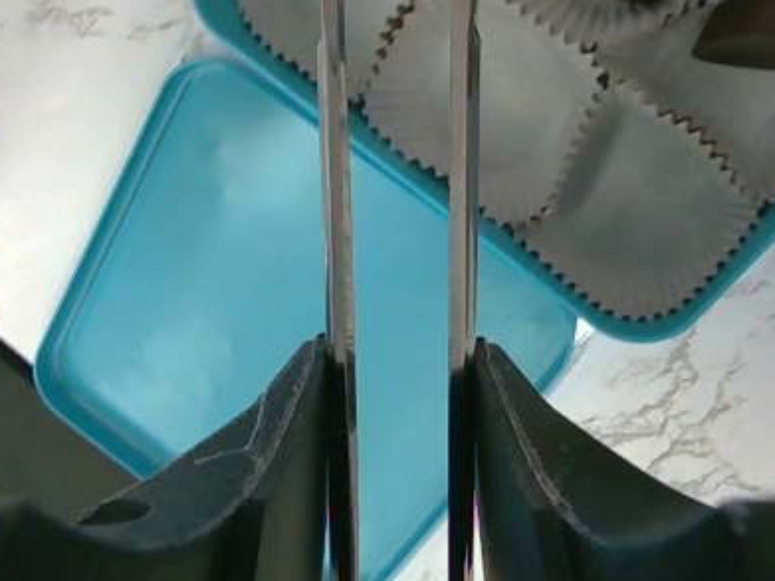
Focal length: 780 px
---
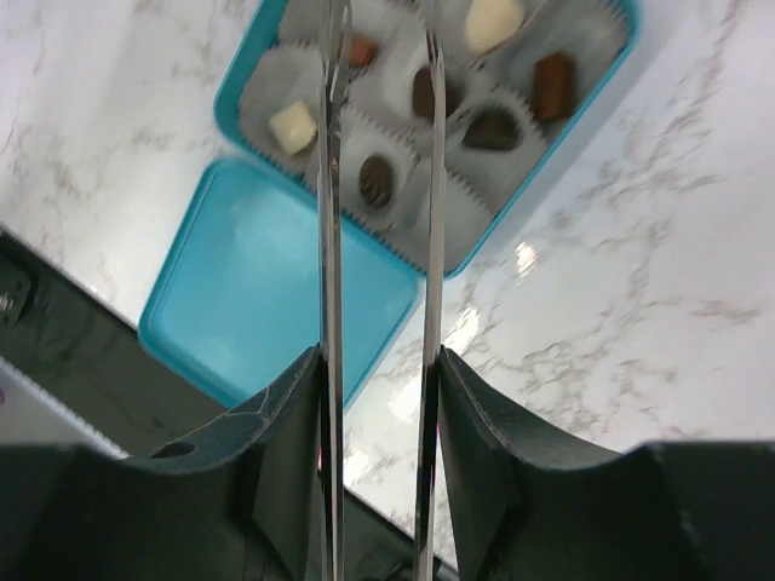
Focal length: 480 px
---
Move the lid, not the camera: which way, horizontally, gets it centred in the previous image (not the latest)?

right

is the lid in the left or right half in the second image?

left

